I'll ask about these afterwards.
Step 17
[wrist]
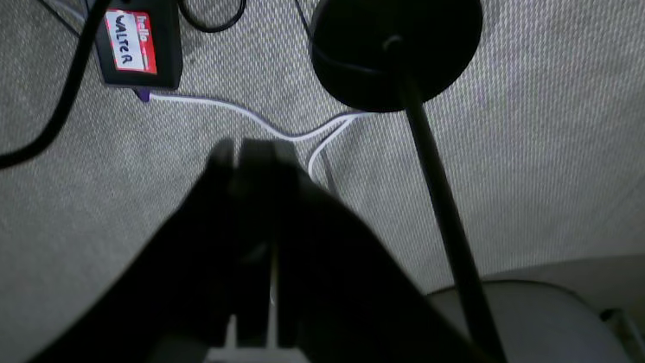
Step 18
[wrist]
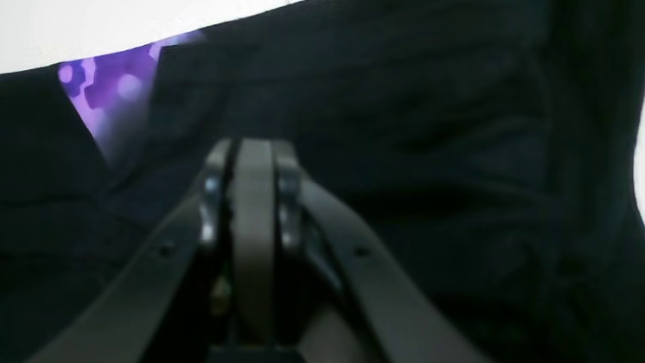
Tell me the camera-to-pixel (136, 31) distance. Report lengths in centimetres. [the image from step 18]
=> 27.8 cm
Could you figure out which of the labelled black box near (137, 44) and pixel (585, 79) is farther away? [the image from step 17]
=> Pixel (585, 79)
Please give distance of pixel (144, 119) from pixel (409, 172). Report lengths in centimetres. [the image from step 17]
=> 46.0 cm
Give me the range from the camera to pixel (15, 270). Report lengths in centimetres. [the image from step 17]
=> 98.7 cm
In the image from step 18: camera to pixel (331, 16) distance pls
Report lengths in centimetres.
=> 24.3 cm
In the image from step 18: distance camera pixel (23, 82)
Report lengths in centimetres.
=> 29.2 cm
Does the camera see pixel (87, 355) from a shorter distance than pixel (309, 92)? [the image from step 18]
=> Yep
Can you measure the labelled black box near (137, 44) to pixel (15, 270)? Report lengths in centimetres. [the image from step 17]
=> 73.6 cm
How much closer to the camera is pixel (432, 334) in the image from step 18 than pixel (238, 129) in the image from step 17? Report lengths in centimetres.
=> 69.0 cm
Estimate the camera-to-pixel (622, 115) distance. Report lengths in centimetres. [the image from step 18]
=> 22.7 cm
